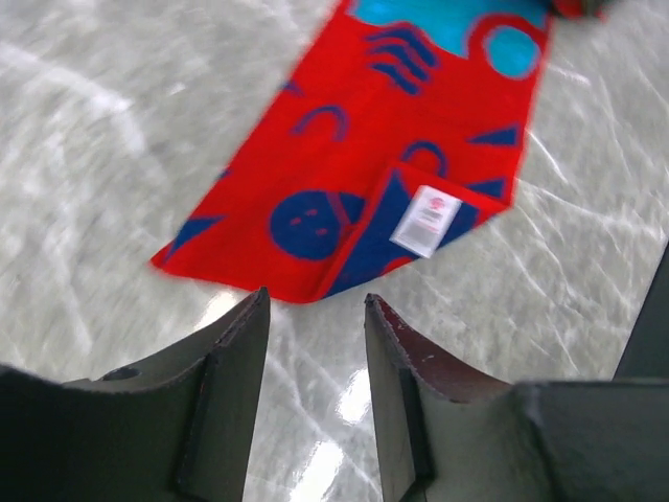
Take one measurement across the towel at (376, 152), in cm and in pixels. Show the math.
Real size ≈ 18.3 cm
Endpoints: (285, 85), (477, 225)
Apparent size = sqrt((477 - 285)^2 + (225 - 85)^2) = 238 px
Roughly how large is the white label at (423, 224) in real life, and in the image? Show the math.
Real size ≈ 5.1 cm
Endpoints: (409, 250), (442, 192)
Apparent size = sqrt((442 - 409)^2 + (250 - 192)^2) = 67 px
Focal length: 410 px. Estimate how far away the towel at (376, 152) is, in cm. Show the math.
Depth = focal length * real size / apparent size = 410 * 18.3 / 238 = 31.5 cm
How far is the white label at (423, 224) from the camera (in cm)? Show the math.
Depth = focal length * real size / apparent size = 410 * 5.1 / 67 = 31.2 cm
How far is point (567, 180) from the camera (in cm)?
34.2
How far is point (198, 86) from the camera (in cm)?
30.9
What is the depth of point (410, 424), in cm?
6.5
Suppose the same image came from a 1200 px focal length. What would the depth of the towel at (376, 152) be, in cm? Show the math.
Depth = focal length * real size / apparent size = 1200 * 18.3 / 238 = 92.3 cm
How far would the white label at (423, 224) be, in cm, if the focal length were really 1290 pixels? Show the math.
Depth = focal length * real size / apparent size = 1290 * 5.1 / 67 = 98.2 cm
